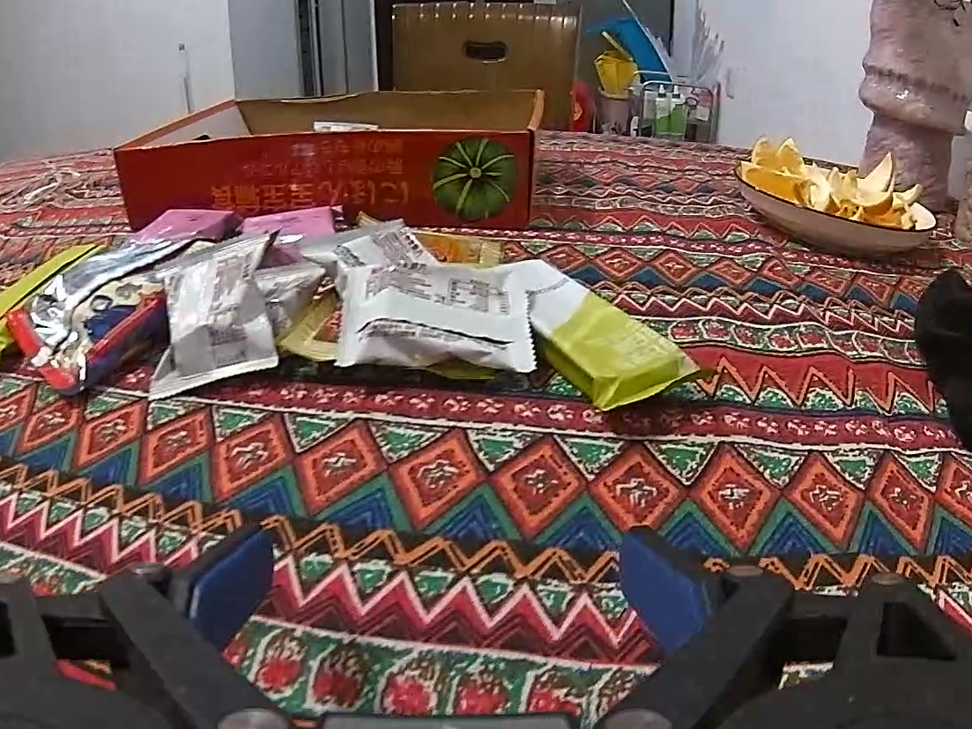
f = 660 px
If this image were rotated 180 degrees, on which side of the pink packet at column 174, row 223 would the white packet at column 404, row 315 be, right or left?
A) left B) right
A
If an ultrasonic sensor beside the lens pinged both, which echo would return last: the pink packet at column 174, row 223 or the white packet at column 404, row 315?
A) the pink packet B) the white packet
A
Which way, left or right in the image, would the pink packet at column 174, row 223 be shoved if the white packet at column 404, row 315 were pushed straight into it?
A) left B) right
A
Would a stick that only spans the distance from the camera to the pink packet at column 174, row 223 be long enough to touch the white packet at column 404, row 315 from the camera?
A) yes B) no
A
